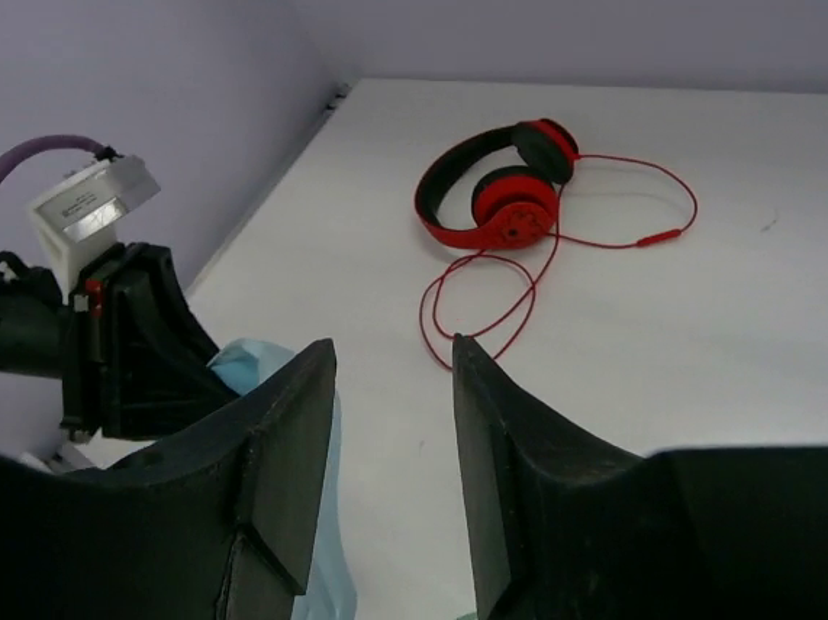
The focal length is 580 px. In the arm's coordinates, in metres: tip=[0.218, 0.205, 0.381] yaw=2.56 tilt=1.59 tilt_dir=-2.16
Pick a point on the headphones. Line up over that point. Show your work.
Headphones: pixel (515, 200)
Spot straight below the gripper: (599, 614)
Error right in the image ≈ 0.003 m
Error up in the image ≈ 0.348 m
Image right, in the arm's axes = (cos(yaw), sin(yaw)) = (cos(2.56), sin(2.56)) = (-0.836, 0.549)
Image up, in the arm's axes = (-sin(yaw), cos(yaw)) = (-0.549, -0.836)
Move = error right × image right + error up × image up = 0.003 × (-0.836, 0.549) + 0.348 × (-0.549, -0.836) = (-0.194, -0.289) m
New position = tip + move = (0.218, 0.205) + (-0.194, -0.289) = (0.024, -0.084) m
Distance to move = √((-0.194)² + (-0.289)²) = 0.348 m
Lined up to begin with (within 0.02 m)? 0.348 ≥ 0.02, so no
